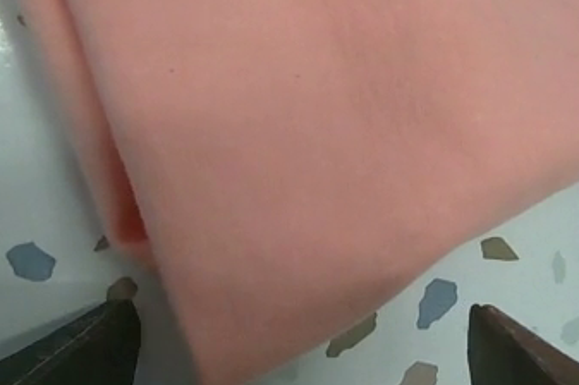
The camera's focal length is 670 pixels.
### Forward distance along the tool axis, fingertips to the pink cloth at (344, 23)?
Approx. 5.0 cm

### Does the direction the gripper faces take it within 2 cm of the pink cloth? (Y/N)
N

